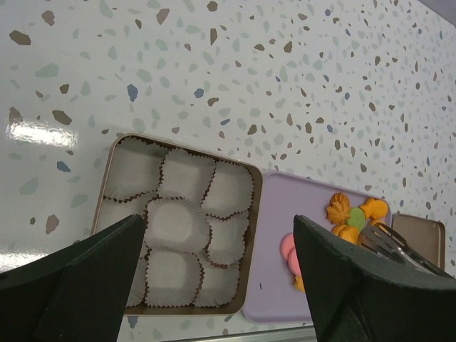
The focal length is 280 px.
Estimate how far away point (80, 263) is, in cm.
8.3
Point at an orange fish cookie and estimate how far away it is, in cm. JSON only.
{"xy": [338, 210], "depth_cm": 46.3}
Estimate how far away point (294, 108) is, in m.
0.459
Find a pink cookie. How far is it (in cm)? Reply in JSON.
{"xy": [287, 245], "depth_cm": 42.3}
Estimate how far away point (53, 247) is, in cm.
29.8
